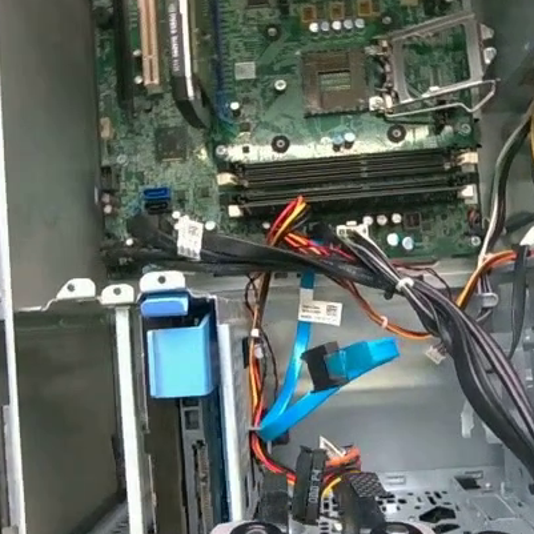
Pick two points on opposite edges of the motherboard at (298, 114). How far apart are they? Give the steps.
Physical span ≈ 24.5 cm
Opposite edges: (100, 114), (477, 114)
Apparent span = 477 − 100 = 377 px
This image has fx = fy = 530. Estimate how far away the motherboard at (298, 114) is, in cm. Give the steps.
Distance = focal length × physical span / apparent span = 530 × 24.5 / 377 = 34.4 cm
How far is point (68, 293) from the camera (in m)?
0.203
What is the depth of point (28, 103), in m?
0.261
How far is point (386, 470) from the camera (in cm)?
34.9
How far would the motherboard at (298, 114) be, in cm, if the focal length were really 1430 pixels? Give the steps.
Distance = focal length × physical span / apparent span = 1430 × 24.5 / 377 = 92.9 cm
